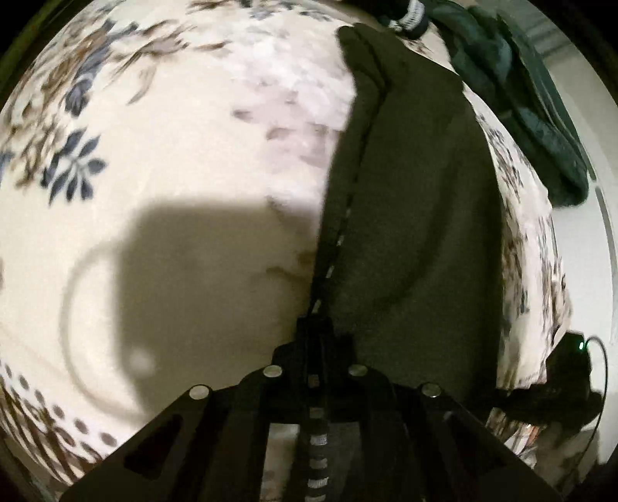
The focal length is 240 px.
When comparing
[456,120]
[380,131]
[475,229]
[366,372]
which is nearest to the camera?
[366,372]

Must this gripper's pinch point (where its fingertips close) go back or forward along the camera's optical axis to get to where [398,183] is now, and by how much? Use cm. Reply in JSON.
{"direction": "forward", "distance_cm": 2.5}

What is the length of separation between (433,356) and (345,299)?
0.09 metres

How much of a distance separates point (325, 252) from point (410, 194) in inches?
3.16

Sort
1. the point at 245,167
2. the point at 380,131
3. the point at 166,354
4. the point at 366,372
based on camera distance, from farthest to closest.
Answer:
the point at 380,131
the point at 245,167
the point at 166,354
the point at 366,372

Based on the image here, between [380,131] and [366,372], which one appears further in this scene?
[380,131]

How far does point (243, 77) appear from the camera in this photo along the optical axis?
139 millimetres

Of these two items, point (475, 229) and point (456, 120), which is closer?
point (475, 229)

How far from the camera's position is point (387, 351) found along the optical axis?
13.5 centimetres

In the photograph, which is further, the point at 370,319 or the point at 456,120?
the point at 456,120

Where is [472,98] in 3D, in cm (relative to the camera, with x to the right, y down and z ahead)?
(38.1, -38.5, 36.1)

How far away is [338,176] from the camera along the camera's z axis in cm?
15.1

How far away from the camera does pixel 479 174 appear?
0.21m

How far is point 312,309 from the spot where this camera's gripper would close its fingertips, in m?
0.009

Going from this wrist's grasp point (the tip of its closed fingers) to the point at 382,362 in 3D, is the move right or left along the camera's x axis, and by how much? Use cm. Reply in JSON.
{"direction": "right", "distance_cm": 4.4}

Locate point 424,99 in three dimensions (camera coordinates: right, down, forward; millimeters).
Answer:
(123, -177, 193)

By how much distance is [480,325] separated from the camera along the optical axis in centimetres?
17.6

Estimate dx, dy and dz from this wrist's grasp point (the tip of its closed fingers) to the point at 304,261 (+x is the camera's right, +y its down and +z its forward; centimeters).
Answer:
(-0.4, -3.5, 0.8)

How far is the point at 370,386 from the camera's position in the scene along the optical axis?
0.07m

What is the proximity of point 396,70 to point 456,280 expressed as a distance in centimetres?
22.8

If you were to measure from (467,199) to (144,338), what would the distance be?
0.27 metres

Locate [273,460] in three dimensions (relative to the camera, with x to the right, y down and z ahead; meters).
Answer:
(-0.024, 0.126, 0.110)

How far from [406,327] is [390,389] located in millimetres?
85

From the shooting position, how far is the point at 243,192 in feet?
0.42

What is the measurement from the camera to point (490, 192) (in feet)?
0.70

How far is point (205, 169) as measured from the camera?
0.400 ft

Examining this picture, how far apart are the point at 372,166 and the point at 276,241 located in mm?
86
